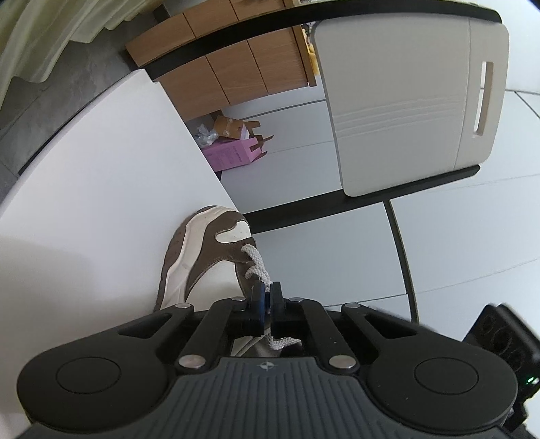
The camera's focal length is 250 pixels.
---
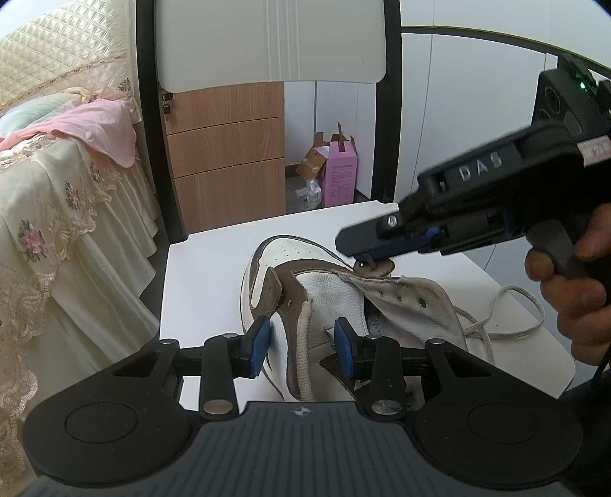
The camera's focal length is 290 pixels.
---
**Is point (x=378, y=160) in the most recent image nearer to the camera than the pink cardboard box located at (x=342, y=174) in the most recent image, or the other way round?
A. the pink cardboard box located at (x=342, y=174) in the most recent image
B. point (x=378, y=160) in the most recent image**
B. point (x=378, y=160) in the most recent image

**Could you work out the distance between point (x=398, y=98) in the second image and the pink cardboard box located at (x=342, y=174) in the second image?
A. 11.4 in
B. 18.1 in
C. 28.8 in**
C. 28.8 in

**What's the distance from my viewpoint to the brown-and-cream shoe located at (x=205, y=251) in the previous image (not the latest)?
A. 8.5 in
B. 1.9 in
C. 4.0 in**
A. 8.5 in

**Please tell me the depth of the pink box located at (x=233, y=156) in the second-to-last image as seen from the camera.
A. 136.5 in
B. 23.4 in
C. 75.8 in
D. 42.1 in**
D. 42.1 in

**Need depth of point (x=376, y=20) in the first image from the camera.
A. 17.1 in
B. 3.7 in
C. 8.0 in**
C. 8.0 in

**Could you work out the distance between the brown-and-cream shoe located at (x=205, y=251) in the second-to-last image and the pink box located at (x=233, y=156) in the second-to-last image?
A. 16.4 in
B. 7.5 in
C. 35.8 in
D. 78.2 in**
C. 35.8 in

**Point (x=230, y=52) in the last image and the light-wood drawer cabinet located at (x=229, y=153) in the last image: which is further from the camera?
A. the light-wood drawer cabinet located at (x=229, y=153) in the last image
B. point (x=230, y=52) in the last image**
A. the light-wood drawer cabinet located at (x=229, y=153) in the last image

